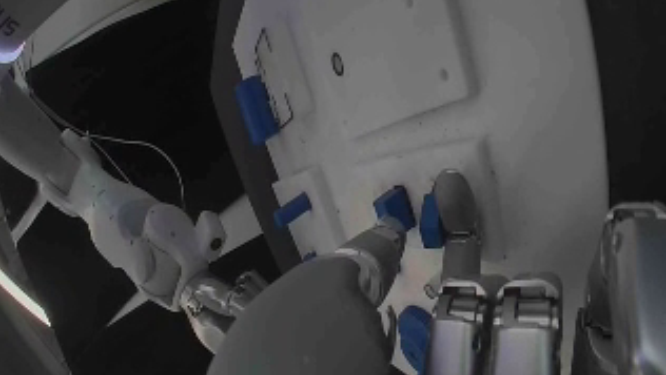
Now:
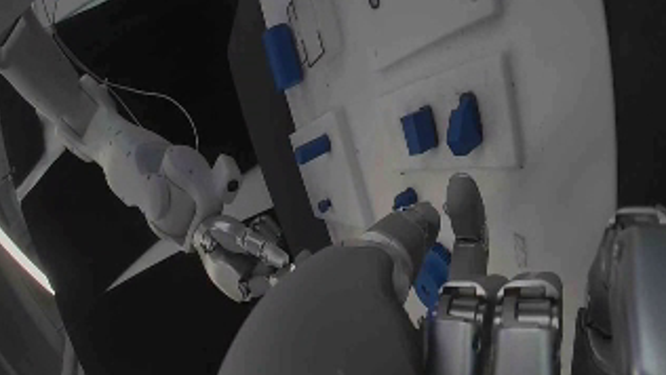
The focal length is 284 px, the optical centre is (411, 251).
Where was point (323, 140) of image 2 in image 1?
[303, 199]
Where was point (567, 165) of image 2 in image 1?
[554, 259]
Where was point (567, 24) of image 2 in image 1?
[554, 108]
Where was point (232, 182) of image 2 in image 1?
[216, 240]
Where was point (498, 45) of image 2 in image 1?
[474, 129]
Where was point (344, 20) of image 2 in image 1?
[312, 79]
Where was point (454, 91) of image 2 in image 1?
[428, 175]
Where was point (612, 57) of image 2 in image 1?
[606, 146]
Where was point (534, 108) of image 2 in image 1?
[516, 198]
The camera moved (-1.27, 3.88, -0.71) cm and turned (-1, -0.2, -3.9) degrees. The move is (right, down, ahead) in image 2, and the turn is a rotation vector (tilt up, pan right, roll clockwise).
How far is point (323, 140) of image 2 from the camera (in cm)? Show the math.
In image 1: (303, 199)
Lens distortion: too large to triangulate
Depth by eye ≈ 27.0 cm
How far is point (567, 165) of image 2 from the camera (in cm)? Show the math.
In image 1: (554, 259)
Lens distortion: too large to triangulate
Depth by eye ≈ 12.4 cm
